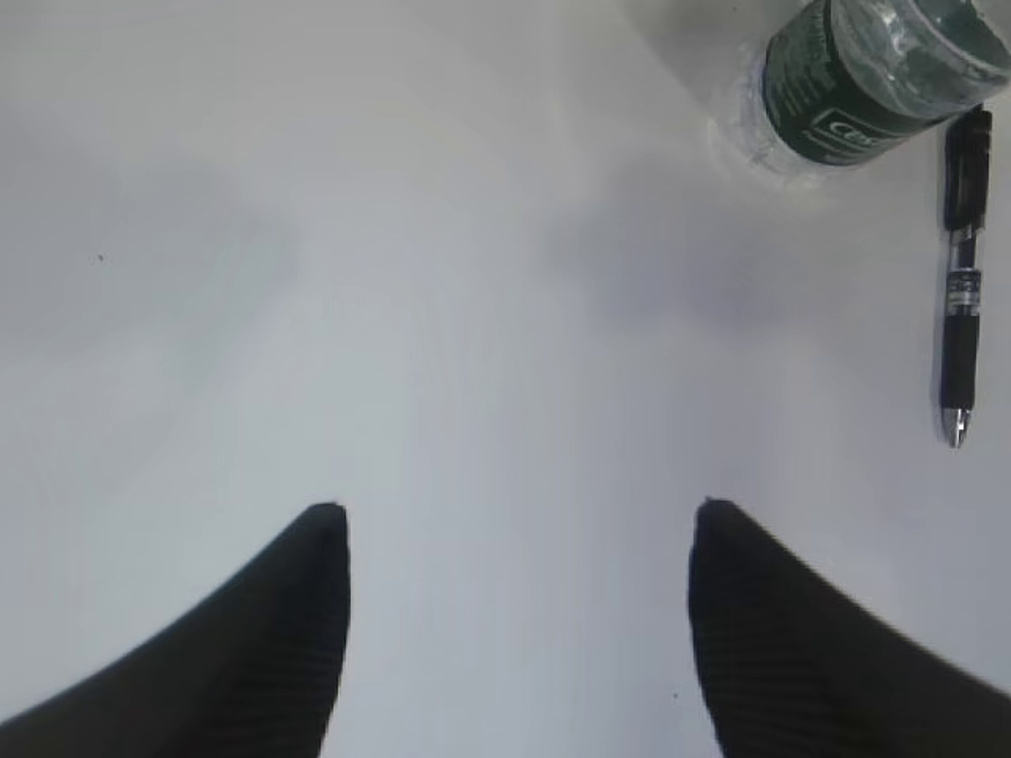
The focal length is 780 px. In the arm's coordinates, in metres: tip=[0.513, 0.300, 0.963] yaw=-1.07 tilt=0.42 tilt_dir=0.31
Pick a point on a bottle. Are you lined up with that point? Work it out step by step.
Bottle: pixel (885, 73)
Going straight down, the gripper lands at: (472, 453)
Error right in the image ~ 0.117 m
Error up in the image ~ 0.121 m
Image right, in the arm's axes = (cos(yaw), sin(yaw)) = (cos(-1.07), sin(-1.07)) = (0.480, -0.877)
Image up, in the arm's axes = (-sin(yaw), cos(yaw)) = (0.877, 0.480)
Move = error right * image right + error up * image up = 0.117 * (0.480, -0.877) + 0.121 * (0.877, 0.480) = (0.162, -0.045) m
Goal = tip + move = (0.513, 0.300) + (0.162, -0.045) = (0.675, 0.255) m
Distance to move = sqrt(0.162**2 + (-0.045)**2) = 0.168 m
Lined up (within 0.02 m)? 0.168 >= 0.02, so no
